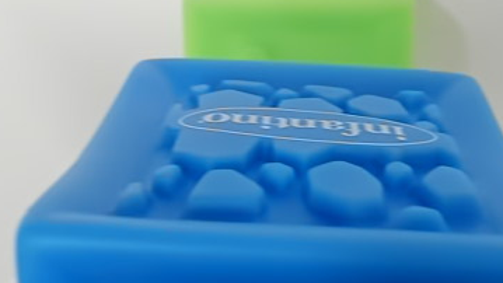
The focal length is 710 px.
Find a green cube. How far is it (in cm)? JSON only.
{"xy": [254, 10], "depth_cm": 16.1}
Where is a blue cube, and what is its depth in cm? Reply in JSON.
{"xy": [234, 259], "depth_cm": 6.9}
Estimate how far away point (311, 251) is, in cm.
6.9
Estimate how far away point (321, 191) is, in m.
0.075
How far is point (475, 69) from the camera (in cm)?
21.7
